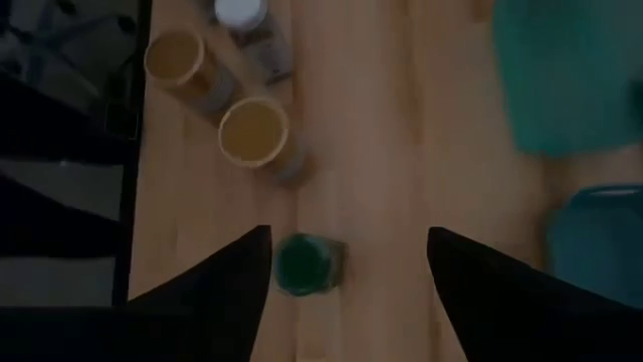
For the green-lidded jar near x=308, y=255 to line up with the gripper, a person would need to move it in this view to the right.
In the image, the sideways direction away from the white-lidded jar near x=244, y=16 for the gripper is right.
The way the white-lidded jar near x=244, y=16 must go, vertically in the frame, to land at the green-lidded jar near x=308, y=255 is down.
